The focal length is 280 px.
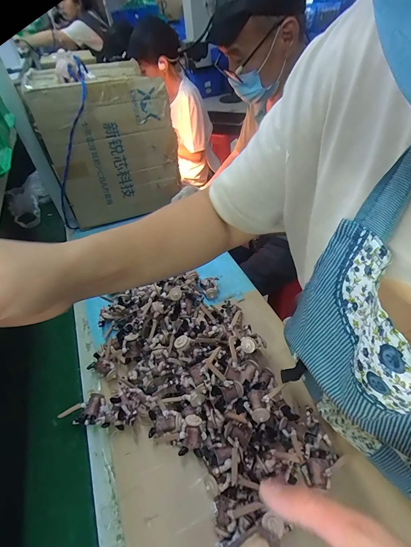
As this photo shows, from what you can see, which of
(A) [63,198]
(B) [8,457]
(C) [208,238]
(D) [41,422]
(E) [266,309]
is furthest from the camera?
(A) [63,198]

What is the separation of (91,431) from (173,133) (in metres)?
0.833

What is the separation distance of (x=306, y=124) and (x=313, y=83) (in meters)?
0.028

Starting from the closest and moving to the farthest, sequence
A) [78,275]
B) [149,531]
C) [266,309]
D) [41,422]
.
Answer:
[78,275] < [149,531] < [41,422] < [266,309]

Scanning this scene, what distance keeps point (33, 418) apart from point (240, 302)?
19.10 inches

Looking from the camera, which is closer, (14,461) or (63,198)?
(14,461)

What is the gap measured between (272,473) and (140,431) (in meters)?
0.234

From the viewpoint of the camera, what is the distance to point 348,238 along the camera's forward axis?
221 mm

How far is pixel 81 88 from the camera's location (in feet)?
2.436

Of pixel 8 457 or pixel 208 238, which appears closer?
pixel 208 238

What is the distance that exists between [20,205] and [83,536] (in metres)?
1.030

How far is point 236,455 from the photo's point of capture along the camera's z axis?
414 mm

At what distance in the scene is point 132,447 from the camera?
18.89 inches

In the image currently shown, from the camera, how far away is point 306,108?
0.224m

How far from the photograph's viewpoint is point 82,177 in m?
0.845

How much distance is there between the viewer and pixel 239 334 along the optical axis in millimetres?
598

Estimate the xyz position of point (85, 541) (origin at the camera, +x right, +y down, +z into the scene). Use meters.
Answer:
(-0.174, 0.390, 0.408)

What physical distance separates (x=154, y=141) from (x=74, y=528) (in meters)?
0.913

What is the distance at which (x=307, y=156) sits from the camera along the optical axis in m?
0.239

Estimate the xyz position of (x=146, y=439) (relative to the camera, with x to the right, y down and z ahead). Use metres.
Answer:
(-0.103, 0.290, 0.489)

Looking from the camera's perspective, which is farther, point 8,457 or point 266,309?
point 266,309

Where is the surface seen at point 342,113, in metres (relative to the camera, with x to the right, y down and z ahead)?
(0.099, -0.116, 0.203)

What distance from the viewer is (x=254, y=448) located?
418mm
